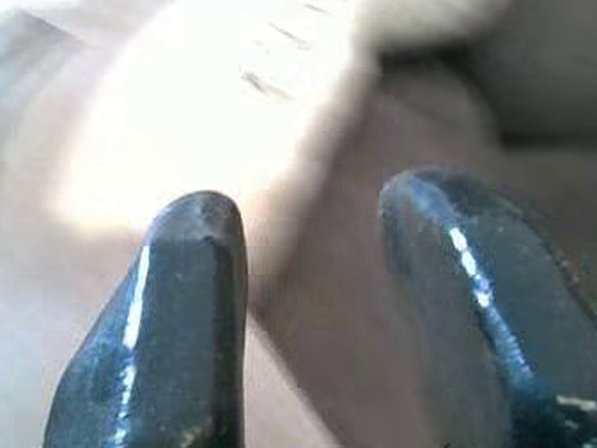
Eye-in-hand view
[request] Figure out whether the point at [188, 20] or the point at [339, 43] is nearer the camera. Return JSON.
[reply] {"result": "point at [188, 20]"}
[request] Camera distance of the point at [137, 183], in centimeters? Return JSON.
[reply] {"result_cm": 24.8}
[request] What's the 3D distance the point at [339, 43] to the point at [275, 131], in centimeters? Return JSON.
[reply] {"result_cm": 9.9}
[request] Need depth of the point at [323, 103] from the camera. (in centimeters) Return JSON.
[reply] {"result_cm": 34.8}
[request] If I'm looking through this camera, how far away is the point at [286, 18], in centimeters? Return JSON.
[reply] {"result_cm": 35.6}
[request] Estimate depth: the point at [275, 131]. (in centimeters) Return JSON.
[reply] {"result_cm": 30.7}
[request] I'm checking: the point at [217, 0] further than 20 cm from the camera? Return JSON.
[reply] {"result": true}
